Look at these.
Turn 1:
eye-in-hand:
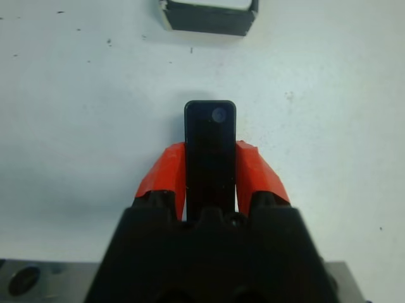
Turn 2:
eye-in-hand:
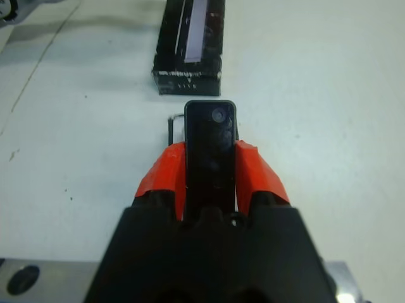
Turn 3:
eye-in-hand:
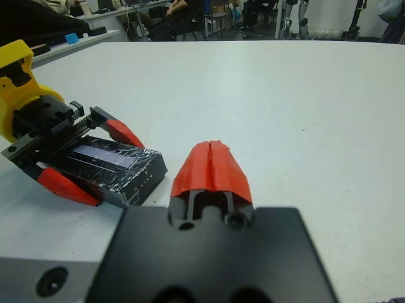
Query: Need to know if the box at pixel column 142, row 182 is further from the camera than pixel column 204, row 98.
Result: Nope.
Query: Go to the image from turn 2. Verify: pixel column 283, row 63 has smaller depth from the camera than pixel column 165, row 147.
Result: Nope.
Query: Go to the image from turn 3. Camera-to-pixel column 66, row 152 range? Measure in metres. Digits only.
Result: 0.192
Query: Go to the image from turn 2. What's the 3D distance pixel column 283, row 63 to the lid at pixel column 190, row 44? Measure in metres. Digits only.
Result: 0.086
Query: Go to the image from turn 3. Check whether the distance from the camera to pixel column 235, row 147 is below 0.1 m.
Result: Nope.
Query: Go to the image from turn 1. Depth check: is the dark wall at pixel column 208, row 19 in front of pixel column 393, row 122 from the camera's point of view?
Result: Yep.
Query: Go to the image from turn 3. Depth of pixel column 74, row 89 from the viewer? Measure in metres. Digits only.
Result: 0.434
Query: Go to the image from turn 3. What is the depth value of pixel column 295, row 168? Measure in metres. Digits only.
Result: 0.180
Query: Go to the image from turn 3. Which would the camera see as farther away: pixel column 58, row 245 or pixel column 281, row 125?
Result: pixel column 281, row 125
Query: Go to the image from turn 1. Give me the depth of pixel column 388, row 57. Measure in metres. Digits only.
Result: 0.122
